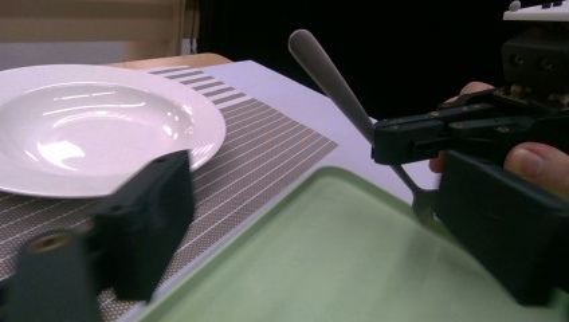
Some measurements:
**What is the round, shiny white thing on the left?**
A plate.

**Kindly provide the distance between the spot at (157, 235) and the tray @ (321, 267).**
About 6.7 inches apart.

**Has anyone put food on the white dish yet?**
No, it's empty.

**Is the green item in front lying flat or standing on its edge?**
Lying flat.

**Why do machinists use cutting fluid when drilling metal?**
It cools and lubricates the drill bit so it cuts cleanly and lasts longer.

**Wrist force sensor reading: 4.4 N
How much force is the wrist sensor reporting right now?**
4.4 N

**How far back from the lens is the spot @ (329, 77)?**
Roughly 5.7 inches from the viewpoint.

